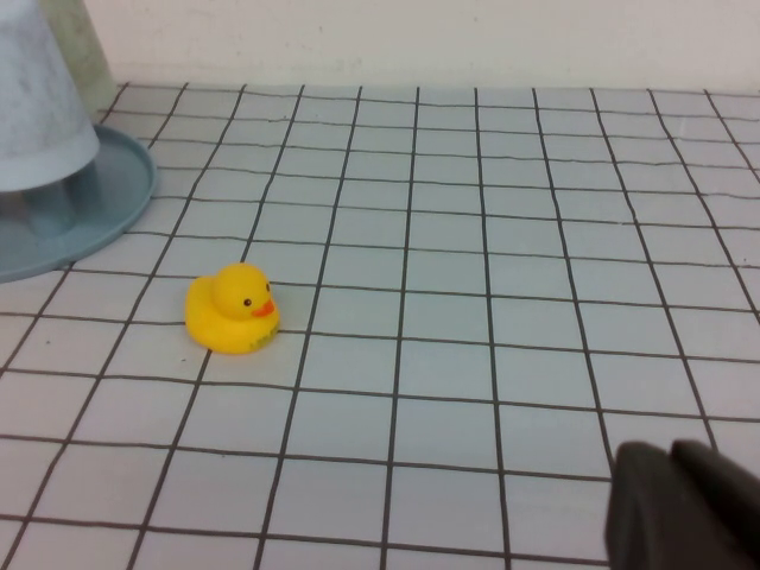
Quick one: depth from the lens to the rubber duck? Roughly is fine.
327mm.

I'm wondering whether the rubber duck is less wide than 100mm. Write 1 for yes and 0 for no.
1

